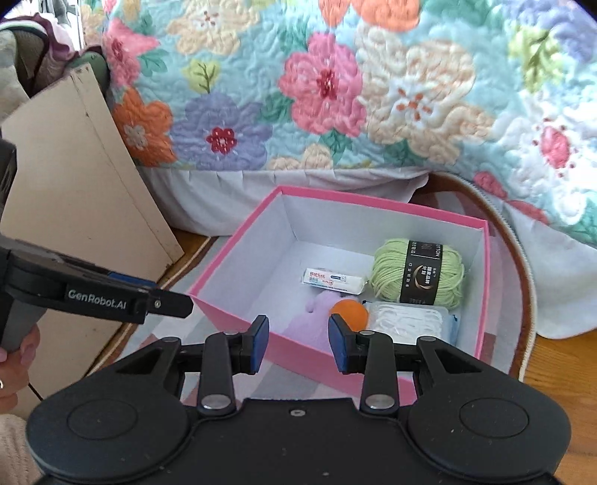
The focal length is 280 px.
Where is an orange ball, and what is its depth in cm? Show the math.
Pixel: (351, 310)
Edges: (336, 303), (366, 324)
Size in the image = √((366 - 336)² + (324 - 303)²) = 37 px
Real size ≈ 4.0 cm
Distance = focal length × real size / size in the image = 280 × 4.0 / 37 = 30.3 cm
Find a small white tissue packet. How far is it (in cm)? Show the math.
Pixel: (316, 277)
Edges: (303, 274), (363, 287)
Size in the image = √((363 - 303)² + (287 - 274)²) = 61 px
Real size ≈ 7.8 cm
Distance = focal length × real size / size in the image = 280 × 7.8 / 61 = 35.8 cm
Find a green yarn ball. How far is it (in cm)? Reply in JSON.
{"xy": [390, 256], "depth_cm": 30.7}
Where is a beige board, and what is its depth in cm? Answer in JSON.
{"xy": [79, 199], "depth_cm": 30.2}
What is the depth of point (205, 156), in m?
0.414
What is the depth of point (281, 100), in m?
0.366
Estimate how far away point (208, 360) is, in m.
0.075
